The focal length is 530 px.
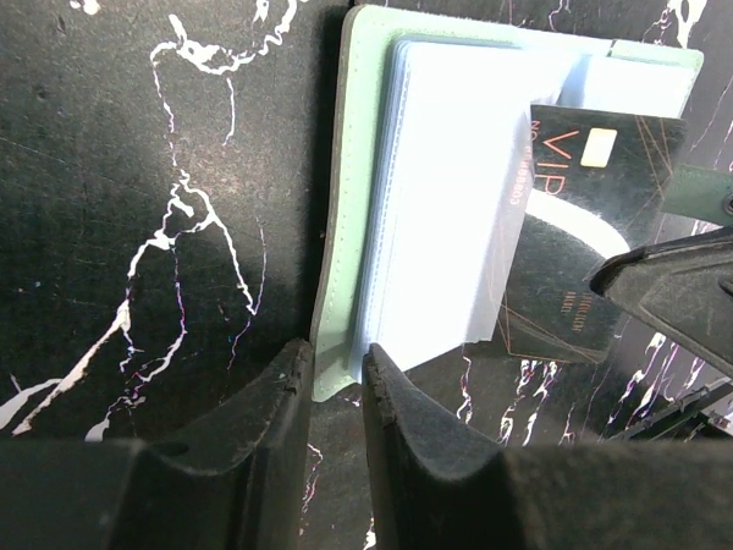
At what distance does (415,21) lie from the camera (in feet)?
0.390

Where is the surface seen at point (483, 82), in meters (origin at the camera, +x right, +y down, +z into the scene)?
(0.029, -0.047, 0.132)

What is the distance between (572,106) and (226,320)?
118 millimetres

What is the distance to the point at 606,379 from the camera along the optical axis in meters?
0.306

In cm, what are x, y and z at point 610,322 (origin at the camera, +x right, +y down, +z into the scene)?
(8.5, 1.7, 18.8)

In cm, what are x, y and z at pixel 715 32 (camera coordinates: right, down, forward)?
(13.8, -9.6, 21.6)

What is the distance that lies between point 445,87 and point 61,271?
0.304ft

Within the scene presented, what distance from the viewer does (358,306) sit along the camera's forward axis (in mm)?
145

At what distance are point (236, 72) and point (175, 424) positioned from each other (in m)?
0.087

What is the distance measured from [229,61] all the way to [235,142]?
0.016 m

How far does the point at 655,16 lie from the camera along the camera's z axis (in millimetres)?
187

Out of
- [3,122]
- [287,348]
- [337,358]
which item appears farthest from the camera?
[337,358]

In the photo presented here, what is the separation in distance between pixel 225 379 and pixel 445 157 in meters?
0.081

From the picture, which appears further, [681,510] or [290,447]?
[290,447]

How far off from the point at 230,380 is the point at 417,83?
0.286 feet

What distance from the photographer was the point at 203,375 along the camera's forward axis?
5.21 inches

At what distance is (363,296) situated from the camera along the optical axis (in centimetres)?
14.2

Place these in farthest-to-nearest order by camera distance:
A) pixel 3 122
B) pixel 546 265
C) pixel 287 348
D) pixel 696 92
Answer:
1. pixel 696 92
2. pixel 546 265
3. pixel 287 348
4. pixel 3 122

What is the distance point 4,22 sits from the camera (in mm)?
81

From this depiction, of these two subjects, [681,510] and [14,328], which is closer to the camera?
[681,510]

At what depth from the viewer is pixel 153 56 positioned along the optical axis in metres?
0.096

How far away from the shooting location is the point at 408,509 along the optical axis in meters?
0.057
